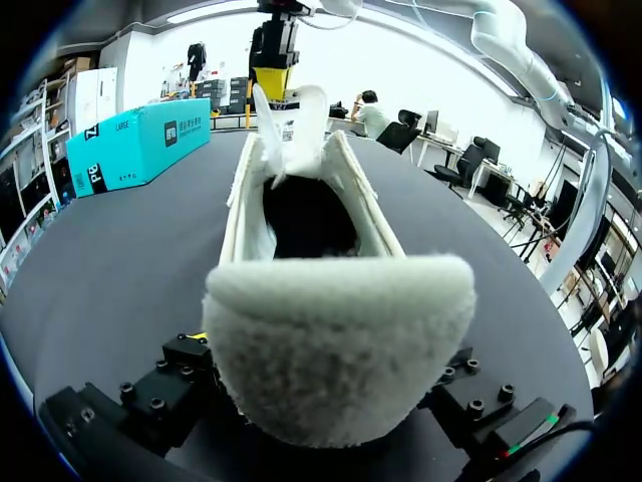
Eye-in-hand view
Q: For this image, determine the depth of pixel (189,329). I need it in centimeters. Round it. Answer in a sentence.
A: From the viewpoint of this photo, pixel (189,329) is 12 centimeters away.
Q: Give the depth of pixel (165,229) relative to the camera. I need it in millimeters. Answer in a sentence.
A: The camera sees pixel (165,229) at a depth of 202 millimeters.
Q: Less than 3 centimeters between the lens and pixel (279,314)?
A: No.
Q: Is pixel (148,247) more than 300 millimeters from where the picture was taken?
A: No.
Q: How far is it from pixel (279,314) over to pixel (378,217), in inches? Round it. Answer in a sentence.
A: The estimated distance from pixel (378,217) to pixel (279,314) is 3 inches.
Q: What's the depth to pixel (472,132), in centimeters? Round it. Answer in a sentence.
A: Pixel (472,132) is at a depth of 277 centimeters.
